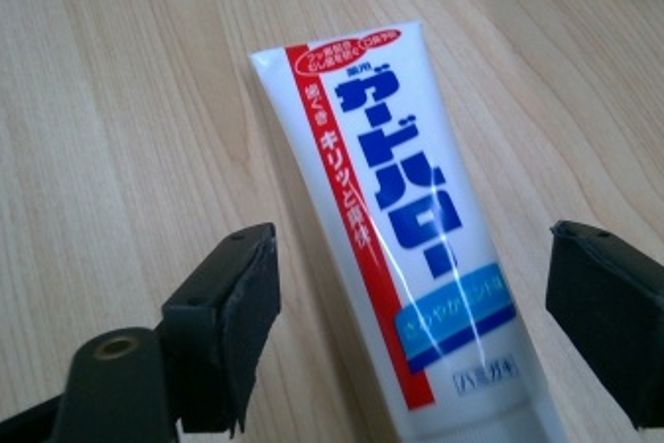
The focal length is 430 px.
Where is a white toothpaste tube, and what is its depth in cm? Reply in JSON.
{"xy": [351, 85], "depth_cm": 12.9}
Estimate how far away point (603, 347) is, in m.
0.08
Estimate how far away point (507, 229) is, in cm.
14.5
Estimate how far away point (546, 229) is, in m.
0.15
